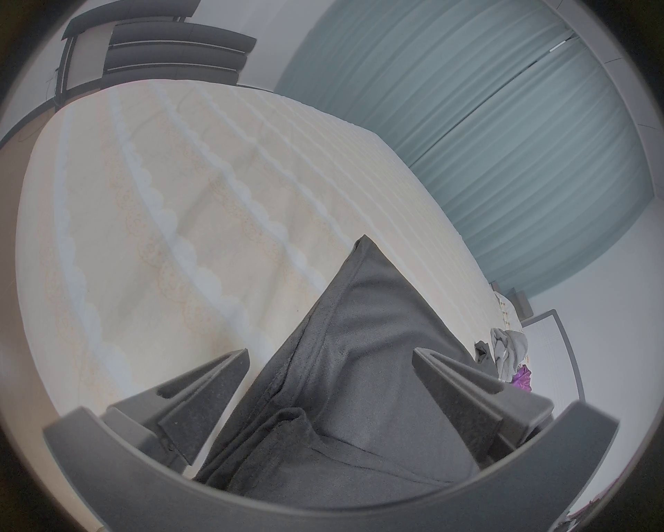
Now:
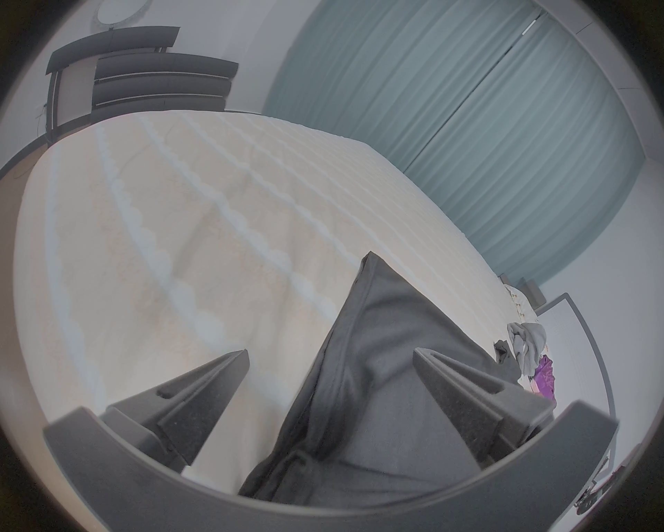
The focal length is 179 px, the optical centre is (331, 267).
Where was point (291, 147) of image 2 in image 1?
[300, 128]
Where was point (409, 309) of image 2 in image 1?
[394, 293]
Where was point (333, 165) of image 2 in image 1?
[339, 150]
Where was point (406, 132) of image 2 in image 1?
[417, 128]
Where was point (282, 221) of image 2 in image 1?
[283, 196]
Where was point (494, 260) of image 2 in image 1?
[487, 266]
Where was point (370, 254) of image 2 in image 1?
[364, 237]
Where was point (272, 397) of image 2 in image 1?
[255, 351]
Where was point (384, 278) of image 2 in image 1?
[374, 262]
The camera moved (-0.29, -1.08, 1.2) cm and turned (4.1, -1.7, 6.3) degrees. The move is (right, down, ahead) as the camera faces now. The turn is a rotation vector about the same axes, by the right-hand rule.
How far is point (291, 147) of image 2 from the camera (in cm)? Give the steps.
In image 1: (300, 128)
Lens distortion: too large to triangulate
Depth by eye ≈ 33.7 cm
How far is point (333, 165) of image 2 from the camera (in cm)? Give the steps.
In image 1: (339, 150)
Lens distortion: too large to triangulate
Depth by eye ≈ 38.7 cm
